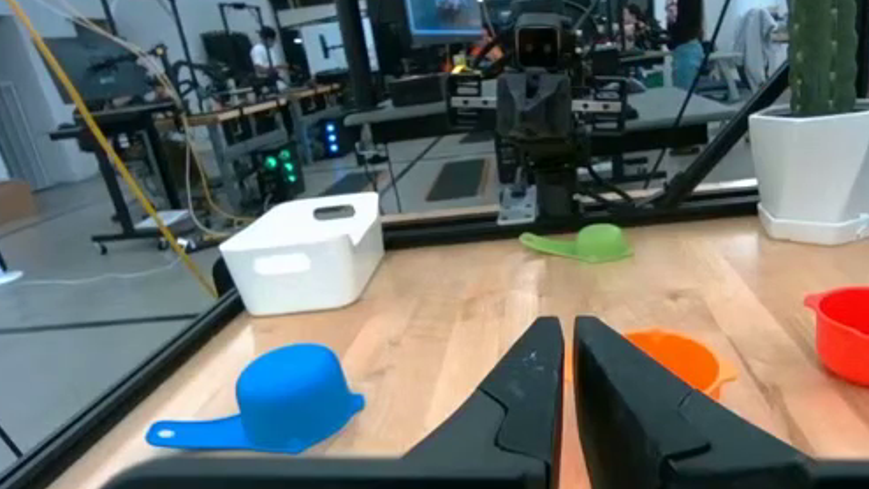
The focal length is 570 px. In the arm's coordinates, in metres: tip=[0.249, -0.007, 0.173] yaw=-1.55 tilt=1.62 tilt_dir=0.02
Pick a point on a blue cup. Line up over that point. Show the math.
Blue cup: at (299, 405)
Spot straight below the gripper: below the image
Gap right in the image ≈ -0.174 m
Gap up in the image ≈ 0.237 m
Image right, in the arm's axes = (cos(yaw), sin(yaw)) = (cos(-1.55), sin(-1.55)) = (0.021, -1.000)
Image up, in the arm's axes = (-sin(yaw), cos(yaw)) = (1.000, 0.021)
Move = gap right * image right + gap up * image up = -0.174 * (0.021, -1.000) + 0.237 * (1.000, 0.021) = (0.233, 0.179) m
Target = tip + move = (0.249, -0.007) + (0.233, 0.179) = (0.482, 0.172) m
Distance to move = sqrt(0.233^2 + 0.179^2) = 0.294 m
Lined up to begin with (within 0.02 m)? 0.294 >= 0.02, so no
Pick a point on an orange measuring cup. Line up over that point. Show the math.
Orange measuring cup: at (693, 363)
Spot straight below the gripper: below the image
Gap right in the image ≈ 0.086 m
Gap up in the image ≈ 0.216 m
Image right, in the arm's axes = (cos(yaw), sin(yaw)) = (cos(-1.55), sin(-1.55)) = (0.021, -1.000)
Image up, in the arm's axes = (-sin(yaw), cos(yaw)) = (1.000, 0.021)
Move = gap right * image right + gap up * image up = 0.086 * (0.021, -1.000) + 0.216 * (1.000, 0.021) = (0.218, -0.081) m
Target = tip + move = (0.249, -0.007) + (0.218, -0.081) = (0.467, -0.088) m
Distance to move = sqrt(0.218^2 + (-0.081)^2) = 0.233 m
Lined up to begin with (within 0.02 m)? 0.233 >= 0.02, so no
